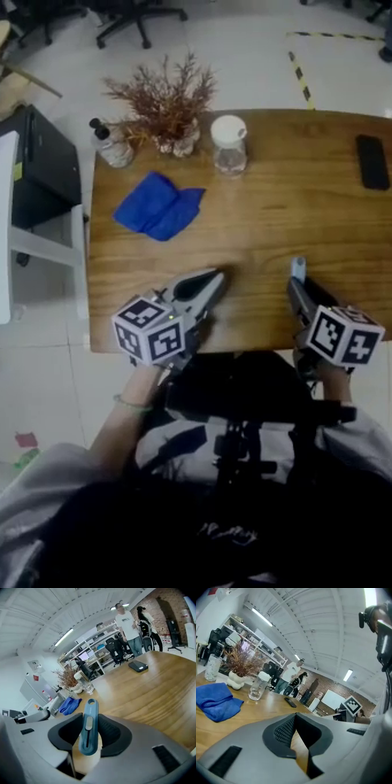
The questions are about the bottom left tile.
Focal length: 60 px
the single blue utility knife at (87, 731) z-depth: 0.081 metres
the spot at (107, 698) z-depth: 0.273 metres
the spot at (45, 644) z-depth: 1.755 metres
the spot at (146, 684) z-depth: 0.208 metres
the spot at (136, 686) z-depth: 0.232 metres
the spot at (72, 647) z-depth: 2.879 metres
